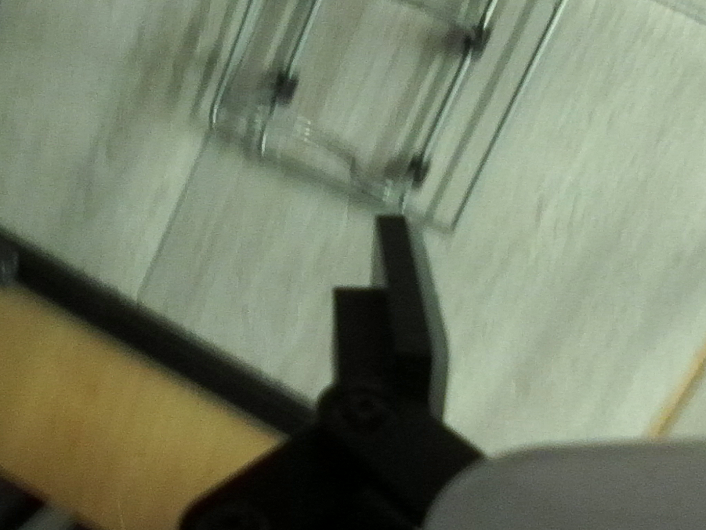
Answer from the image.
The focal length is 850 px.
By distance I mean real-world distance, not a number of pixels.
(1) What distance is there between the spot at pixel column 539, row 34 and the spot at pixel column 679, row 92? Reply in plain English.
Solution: Looks like 8.1cm.
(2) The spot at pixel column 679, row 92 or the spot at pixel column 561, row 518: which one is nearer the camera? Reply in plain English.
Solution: The closer one is the spot at pixel column 561, row 518.
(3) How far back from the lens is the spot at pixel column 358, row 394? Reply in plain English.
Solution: Roughly 10.8cm.
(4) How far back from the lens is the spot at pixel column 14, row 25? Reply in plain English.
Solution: I'd say 51.5cm.
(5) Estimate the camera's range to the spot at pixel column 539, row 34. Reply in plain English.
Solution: Estimated at 46.5cm.
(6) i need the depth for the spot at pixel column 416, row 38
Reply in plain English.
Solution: Somewhere near 47.5cm.
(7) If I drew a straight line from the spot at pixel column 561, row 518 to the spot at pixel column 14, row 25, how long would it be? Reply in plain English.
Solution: My estimate is 52.5cm.
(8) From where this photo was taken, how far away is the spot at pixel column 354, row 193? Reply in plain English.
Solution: Around 50.0cm.
